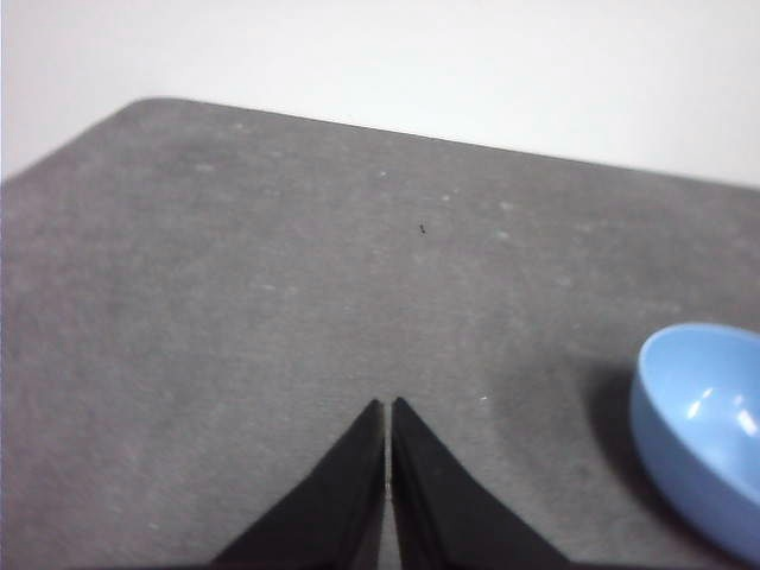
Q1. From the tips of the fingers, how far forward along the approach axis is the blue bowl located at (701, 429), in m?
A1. 0.146

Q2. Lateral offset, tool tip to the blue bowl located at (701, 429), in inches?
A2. 6.7 to the right

